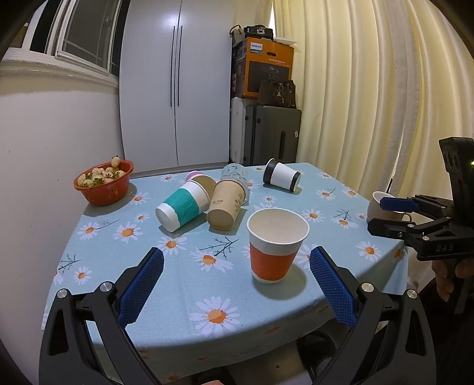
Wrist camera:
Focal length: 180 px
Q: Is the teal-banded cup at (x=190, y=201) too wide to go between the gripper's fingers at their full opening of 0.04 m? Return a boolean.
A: true
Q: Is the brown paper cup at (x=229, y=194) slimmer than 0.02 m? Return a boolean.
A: false
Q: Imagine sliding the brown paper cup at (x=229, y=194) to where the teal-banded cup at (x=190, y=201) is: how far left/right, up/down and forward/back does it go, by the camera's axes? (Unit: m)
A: left 0.072 m; down 0.013 m; back 0.018 m
